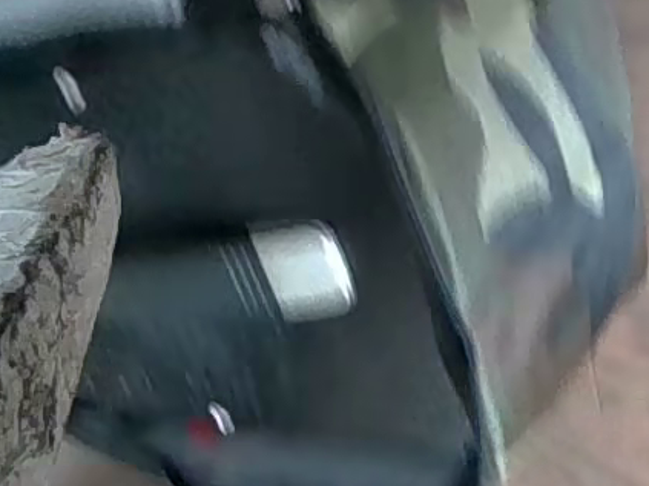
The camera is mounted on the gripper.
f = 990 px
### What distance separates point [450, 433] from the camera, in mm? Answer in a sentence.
From the lens, point [450, 433] is about 347 mm away.

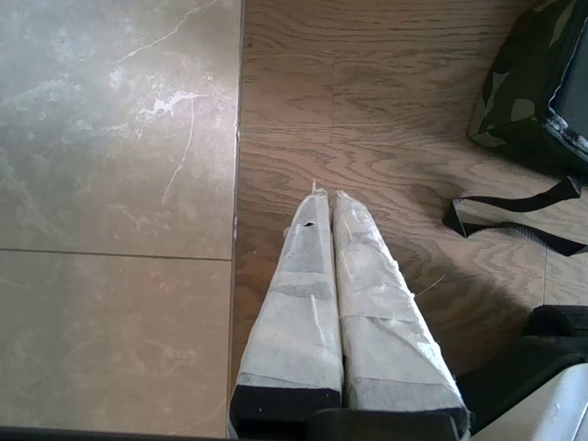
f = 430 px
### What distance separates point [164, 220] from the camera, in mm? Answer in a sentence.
From the lens, point [164, 220] is about 598 mm away.

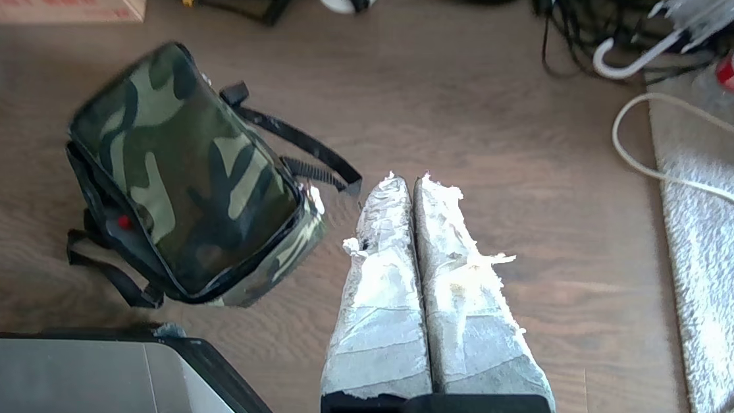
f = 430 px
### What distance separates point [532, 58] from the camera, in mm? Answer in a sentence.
From the lens, point [532, 58] is about 735 mm away.

